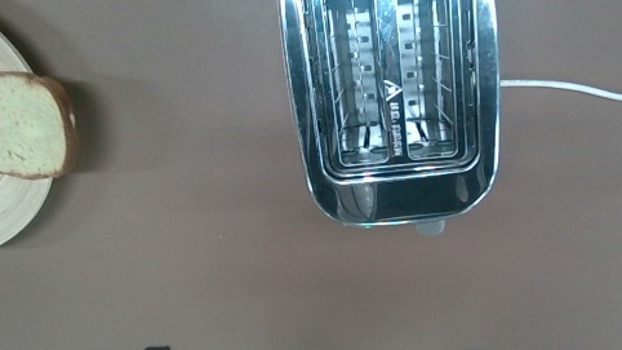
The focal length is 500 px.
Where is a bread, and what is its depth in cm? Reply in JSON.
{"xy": [20, 120], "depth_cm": 50.4}
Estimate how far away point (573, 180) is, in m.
0.57
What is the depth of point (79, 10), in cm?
53.2
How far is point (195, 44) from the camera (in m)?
0.54
